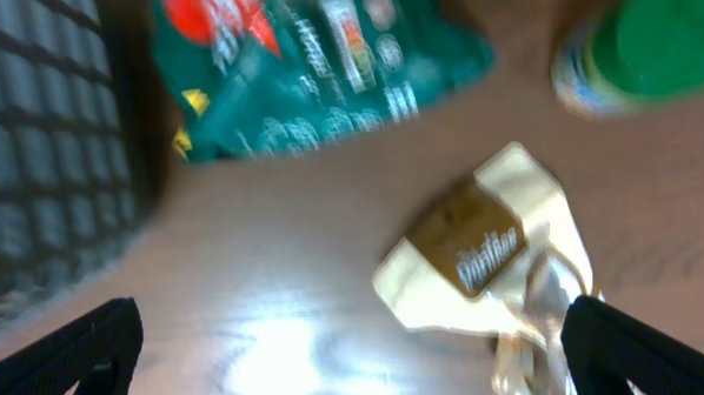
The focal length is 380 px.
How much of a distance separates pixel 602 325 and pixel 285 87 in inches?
7.65

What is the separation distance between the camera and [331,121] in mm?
241

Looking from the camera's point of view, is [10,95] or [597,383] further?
[10,95]

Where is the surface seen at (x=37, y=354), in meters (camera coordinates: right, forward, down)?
(-0.055, 0.067, 0.027)

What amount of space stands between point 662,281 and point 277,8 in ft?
1.10

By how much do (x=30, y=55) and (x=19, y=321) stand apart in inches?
5.20

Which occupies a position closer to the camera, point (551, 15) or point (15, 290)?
point (15, 290)

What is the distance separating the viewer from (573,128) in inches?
11.20

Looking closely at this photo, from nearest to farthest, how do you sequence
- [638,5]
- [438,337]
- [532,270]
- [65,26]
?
[638,5] → [65,26] → [532,270] → [438,337]

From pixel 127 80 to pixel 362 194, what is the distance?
199 millimetres

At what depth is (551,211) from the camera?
27.6 centimetres

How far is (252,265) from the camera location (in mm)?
312

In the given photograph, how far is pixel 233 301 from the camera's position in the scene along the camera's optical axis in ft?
1.04

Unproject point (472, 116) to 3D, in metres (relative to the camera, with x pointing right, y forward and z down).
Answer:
(0.092, 0.289, -0.062)

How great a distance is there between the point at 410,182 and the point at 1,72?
243mm

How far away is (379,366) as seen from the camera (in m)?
0.31

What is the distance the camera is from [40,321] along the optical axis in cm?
33.0

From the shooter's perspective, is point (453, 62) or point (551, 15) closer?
point (453, 62)

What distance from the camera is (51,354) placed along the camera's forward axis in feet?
0.22

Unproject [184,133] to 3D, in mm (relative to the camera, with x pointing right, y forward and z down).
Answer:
(-105, 240, -40)

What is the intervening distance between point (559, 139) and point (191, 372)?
0.35 meters

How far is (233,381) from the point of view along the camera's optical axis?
324 mm

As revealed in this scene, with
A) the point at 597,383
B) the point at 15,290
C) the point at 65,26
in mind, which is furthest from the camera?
the point at 65,26
